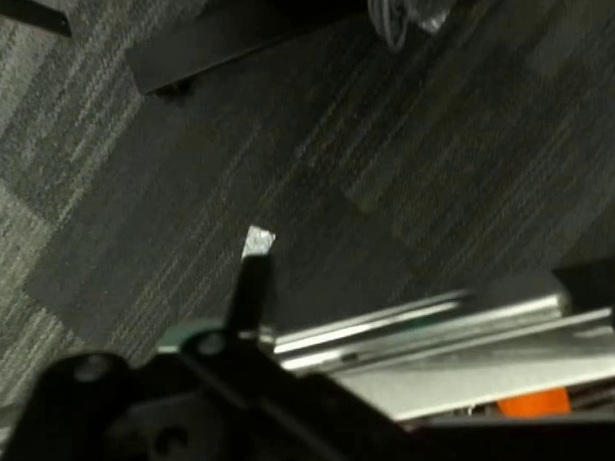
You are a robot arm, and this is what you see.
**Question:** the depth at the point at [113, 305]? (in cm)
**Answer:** Its depth is about 126.5 cm.

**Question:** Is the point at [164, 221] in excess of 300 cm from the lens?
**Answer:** No.

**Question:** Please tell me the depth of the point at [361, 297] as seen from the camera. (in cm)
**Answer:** Estimated at 111.3 cm.

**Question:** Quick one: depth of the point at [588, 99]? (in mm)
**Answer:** 992 mm.

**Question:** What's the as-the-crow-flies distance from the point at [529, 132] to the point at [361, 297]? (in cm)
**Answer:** Approximately 40.6 cm.

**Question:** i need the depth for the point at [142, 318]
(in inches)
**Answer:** That's 49.0 in.

